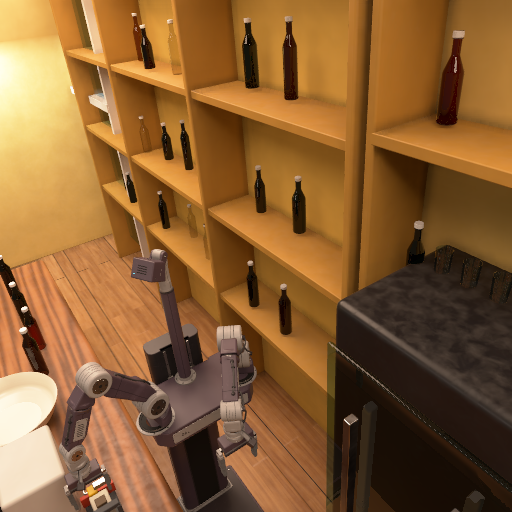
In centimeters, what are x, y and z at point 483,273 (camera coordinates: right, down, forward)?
(73.6, 5.7, 151.2)

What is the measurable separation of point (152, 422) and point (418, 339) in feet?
3.417

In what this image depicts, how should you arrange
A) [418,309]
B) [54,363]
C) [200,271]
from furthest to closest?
[200,271], [54,363], [418,309]

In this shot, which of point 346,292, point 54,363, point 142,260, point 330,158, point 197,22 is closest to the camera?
point 142,260

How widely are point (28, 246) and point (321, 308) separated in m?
3.869

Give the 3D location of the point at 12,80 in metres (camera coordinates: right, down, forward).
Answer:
(-2.301, -1.659, 4.420)

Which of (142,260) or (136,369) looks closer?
(142,260)

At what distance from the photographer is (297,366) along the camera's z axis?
7.906 feet

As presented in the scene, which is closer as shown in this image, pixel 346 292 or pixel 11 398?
pixel 346 292

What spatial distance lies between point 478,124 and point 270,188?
4.247ft

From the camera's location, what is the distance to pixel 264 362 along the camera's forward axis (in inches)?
137.97

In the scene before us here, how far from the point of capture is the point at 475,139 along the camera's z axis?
1295 mm

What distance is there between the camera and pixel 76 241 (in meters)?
5.419

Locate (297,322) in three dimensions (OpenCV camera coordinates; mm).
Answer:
(238, 381, 2682)

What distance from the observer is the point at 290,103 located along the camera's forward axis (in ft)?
6.448

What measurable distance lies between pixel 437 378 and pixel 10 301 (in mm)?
2780

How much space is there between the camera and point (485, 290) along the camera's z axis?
1437mm

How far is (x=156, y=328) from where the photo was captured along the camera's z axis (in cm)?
407.6

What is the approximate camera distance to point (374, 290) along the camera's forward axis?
1479 mm

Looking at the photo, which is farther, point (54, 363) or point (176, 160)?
point (176, 160)

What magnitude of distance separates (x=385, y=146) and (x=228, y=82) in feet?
4.226

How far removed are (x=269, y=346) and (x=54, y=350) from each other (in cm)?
141.7

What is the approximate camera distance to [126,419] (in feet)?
7.120
